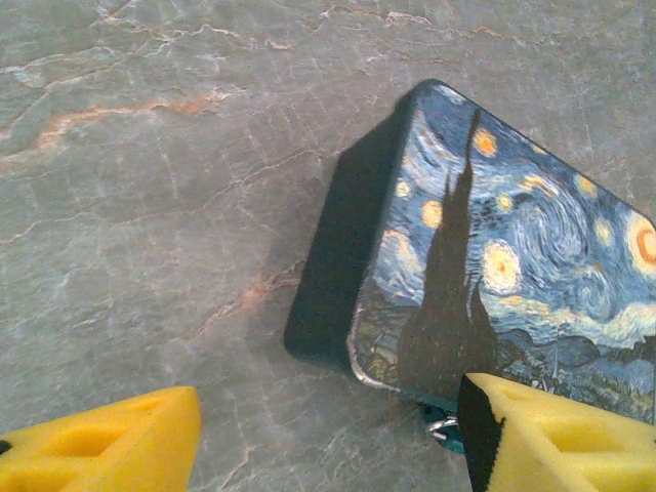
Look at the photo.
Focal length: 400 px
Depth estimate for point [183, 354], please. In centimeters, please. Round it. 18
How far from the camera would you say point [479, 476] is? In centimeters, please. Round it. 8
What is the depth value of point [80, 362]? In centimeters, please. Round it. 16
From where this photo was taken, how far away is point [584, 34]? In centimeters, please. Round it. 37
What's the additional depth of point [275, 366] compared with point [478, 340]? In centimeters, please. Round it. 4
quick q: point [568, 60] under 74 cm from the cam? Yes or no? Yes.
